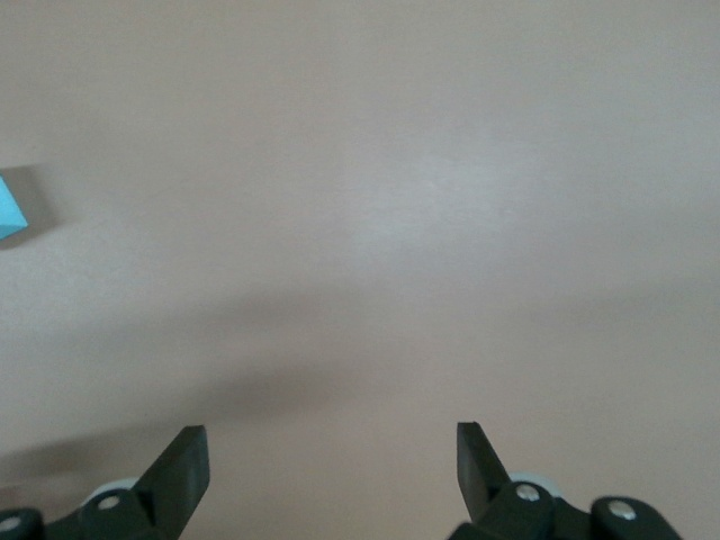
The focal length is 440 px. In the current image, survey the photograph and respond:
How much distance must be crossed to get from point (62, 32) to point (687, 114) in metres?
0.610

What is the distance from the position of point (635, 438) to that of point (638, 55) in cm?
38.7

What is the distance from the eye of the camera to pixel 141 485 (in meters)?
0.115

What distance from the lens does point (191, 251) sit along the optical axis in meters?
0.423

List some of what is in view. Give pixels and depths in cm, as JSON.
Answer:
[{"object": "light-blue cube", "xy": [9, 207], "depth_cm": 40.3}]

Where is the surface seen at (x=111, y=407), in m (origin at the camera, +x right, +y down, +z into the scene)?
(-0.250, 0.135, 0.429)

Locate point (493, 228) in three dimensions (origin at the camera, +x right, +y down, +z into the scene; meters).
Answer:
(0.129, -0.042, 0.431)

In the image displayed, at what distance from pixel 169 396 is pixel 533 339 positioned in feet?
1.213

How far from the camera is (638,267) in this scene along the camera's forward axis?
0.438 metres

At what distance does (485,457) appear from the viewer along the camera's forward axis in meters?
0.124

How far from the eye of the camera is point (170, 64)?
41.1cm

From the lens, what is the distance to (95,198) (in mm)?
416

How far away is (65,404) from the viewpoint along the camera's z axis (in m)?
0.427

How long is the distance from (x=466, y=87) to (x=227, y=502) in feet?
1.567

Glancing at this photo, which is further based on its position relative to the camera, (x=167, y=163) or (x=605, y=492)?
(x=605, y=492)

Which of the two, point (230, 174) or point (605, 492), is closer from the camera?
point (230, 174)

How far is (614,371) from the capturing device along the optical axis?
1.457 feet
